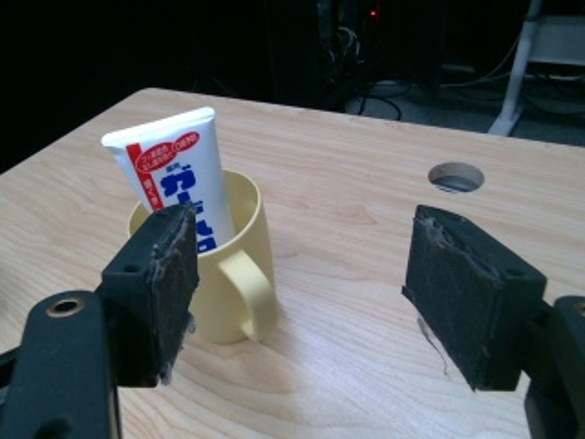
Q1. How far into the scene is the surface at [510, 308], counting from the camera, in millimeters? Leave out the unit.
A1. 72

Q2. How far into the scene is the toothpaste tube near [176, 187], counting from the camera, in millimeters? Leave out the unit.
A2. 223

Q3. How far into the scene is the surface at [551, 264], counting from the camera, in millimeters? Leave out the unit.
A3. 302

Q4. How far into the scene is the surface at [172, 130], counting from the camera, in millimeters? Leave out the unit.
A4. 207

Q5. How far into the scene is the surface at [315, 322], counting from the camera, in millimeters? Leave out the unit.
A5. 291

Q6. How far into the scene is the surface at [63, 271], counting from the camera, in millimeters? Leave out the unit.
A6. 370

